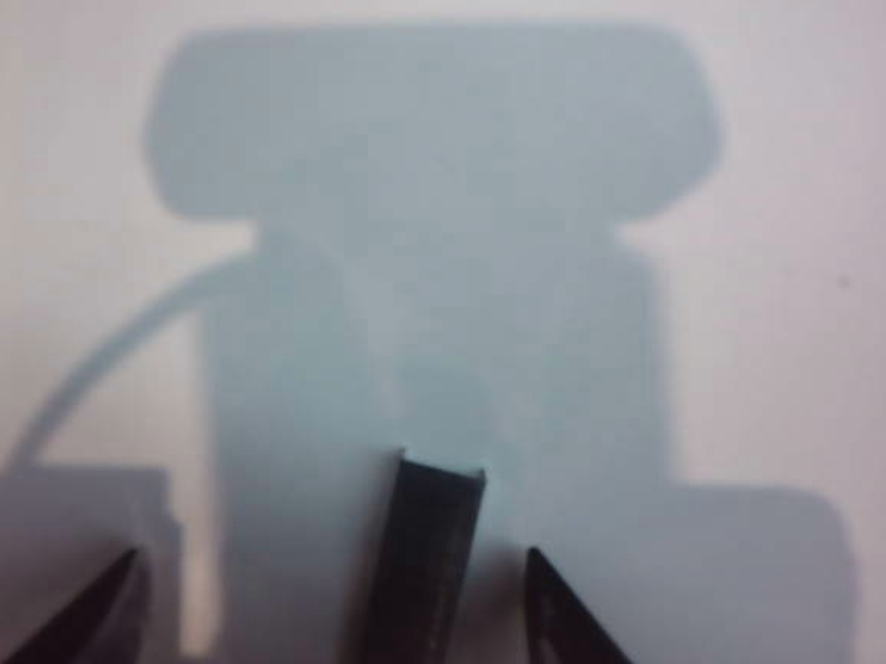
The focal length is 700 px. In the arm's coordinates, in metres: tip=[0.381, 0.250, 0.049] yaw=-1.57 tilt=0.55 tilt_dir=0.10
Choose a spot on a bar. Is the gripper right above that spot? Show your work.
Bar: at (421, 560)
Where the gripper would land: (349, 534)
Error right in the picture ≈ 0.011 m
Error up in the picture ≈ -0.002 m
Picture right, in the arm's axes = (cos(yaw), sin(yaw)) = (cos(-1.57), sin(-1.57)) = (0.001, -1.000)
Picture up, in the arm's axes = (-sin(yaw), cos(yaw)) = (1.000, 0.001)
Move = error right · picture right + error up · picture up = 0.011 · (0.001, -1.000) + (-0.002) · (1.000, 0.001) = (-0.002, -0.011) m
Target = tip + move = (0.381, 0.250) + (-0.002, -0.011) = (0.379, 0.239) m
Distance to move = √((-0.002)² + (-0.011)²) = 0.011 m
Lined up (within 0.02 m)? 0.011 < 0.02, so yes
